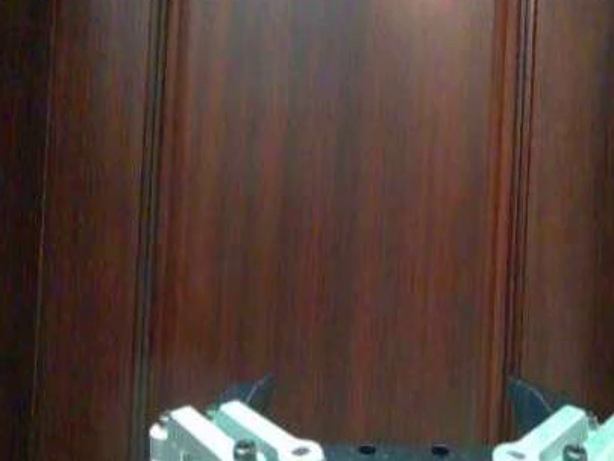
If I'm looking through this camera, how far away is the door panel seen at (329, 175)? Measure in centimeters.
55.8 cm.
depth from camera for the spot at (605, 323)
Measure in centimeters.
50.7 cm.
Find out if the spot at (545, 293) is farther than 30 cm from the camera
Yes.
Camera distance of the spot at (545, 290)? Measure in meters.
0.521 m.
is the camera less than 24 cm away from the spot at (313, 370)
No.
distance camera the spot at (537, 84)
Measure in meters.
0.526 m.
